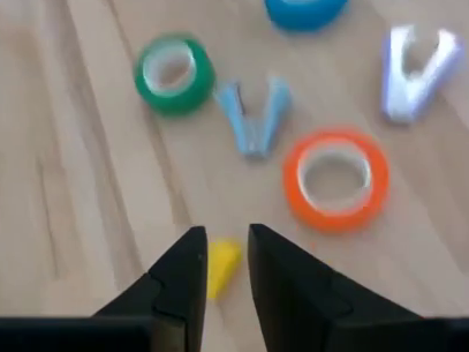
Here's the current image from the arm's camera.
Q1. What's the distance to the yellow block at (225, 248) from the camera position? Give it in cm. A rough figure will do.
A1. 24 cm.

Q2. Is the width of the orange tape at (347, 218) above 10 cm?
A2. No

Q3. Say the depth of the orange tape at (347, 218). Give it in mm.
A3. It's 216 mm away.

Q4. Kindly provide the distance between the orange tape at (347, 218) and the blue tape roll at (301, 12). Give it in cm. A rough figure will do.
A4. About 15 cm.

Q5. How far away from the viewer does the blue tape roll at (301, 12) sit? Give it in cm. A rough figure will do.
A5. I'd estimate 27 cm.

